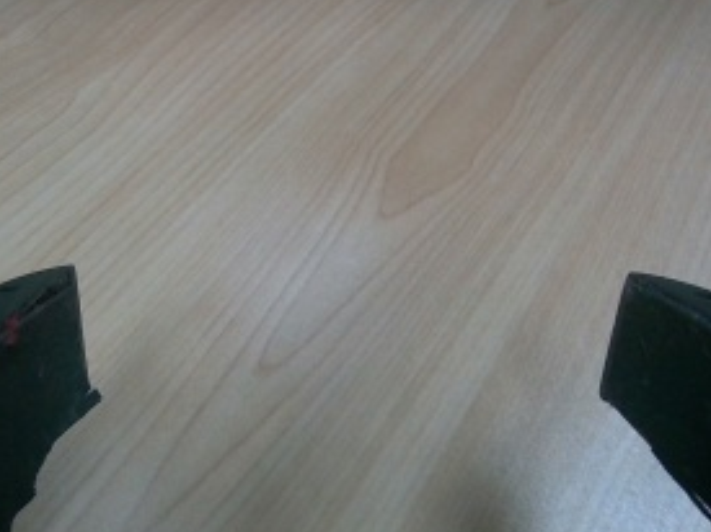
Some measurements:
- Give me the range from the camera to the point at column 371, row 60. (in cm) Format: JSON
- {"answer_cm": 21.4}
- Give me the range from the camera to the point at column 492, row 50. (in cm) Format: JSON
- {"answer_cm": 21.7}
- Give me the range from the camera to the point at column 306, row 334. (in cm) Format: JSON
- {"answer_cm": 14.7}
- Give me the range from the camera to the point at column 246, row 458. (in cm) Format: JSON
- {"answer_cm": 12.8}
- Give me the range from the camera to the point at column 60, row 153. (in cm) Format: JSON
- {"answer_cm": 18.7}
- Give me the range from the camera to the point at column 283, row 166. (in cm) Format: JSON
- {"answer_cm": 18.2}
